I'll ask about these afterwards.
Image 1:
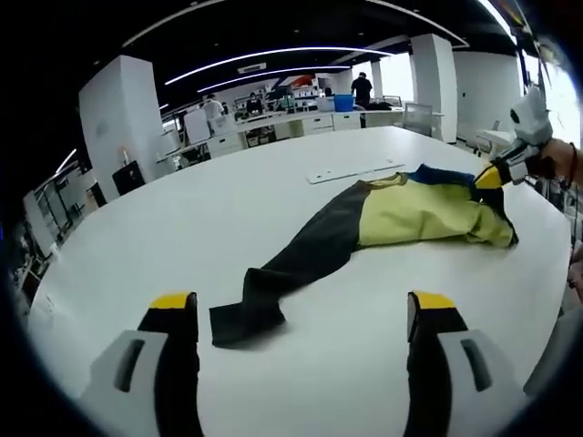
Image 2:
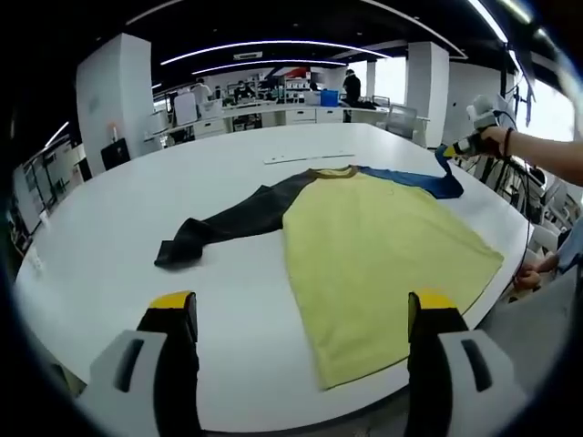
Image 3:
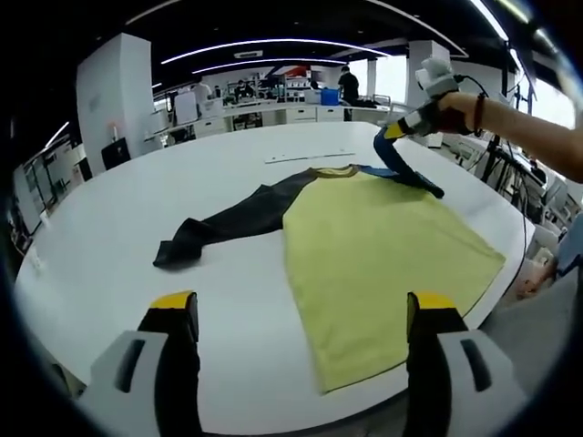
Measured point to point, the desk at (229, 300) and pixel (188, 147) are 88.7 cm apart.
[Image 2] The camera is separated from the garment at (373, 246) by 27.1 cm.
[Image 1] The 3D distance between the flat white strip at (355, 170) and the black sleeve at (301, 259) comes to 35.9 cm.
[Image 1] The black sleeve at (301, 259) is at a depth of 25.0 cm.
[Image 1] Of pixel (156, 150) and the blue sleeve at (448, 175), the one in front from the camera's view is the blue sleeve at (448, 175).
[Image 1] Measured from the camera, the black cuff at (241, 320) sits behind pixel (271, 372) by 3.0 cm.
